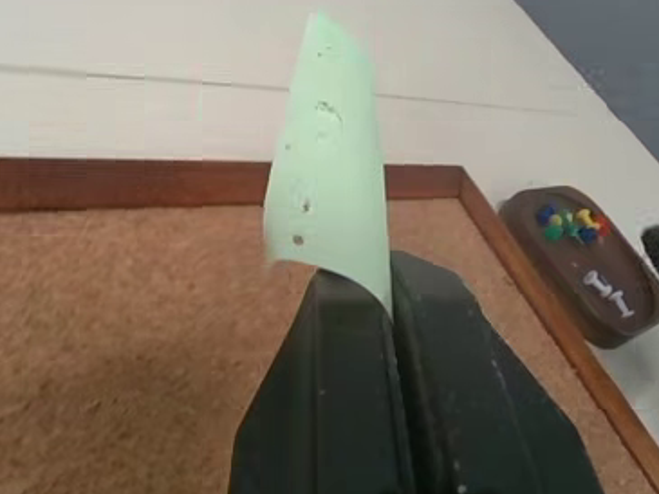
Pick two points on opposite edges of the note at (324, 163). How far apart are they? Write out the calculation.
Physical span ≈ 1.7 cm
Endpoints: (272, 166), (384, 160)
Span in pixels = √((384 - 272)² + (166 - 160)²) = 112 px
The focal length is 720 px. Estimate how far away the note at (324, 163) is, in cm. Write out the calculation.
Depth = focal length × physical span / span in pixels = 720 × 1.7 / 112 = 10.9 cm
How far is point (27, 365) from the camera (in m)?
0.163
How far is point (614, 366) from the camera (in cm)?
32.4
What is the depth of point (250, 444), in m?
0.066
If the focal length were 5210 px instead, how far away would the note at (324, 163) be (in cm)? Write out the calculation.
Depth = focal length × physical span / span in pixels = 5210 × 1.7 / 112 = 79.1 cm
